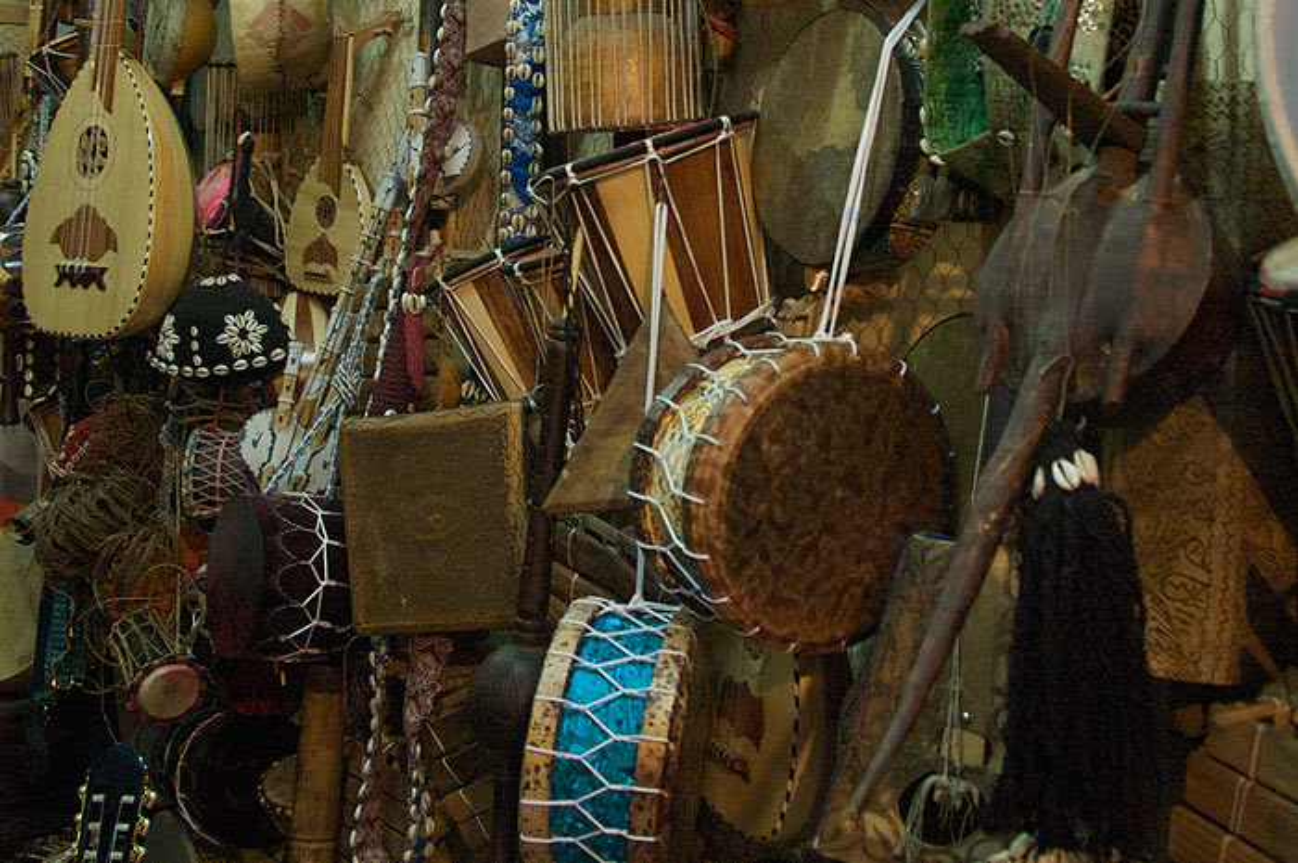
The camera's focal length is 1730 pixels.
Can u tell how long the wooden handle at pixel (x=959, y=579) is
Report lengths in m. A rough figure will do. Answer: 0.5 meters
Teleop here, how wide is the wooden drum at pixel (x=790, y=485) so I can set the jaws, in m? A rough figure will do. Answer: 0.3 meters
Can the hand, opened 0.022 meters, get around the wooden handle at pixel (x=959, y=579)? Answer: no
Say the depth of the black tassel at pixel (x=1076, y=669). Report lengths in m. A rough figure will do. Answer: 1.7 meters
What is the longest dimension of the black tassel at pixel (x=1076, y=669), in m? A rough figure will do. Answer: 0.4 meters
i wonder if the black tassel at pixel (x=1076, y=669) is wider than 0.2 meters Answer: no
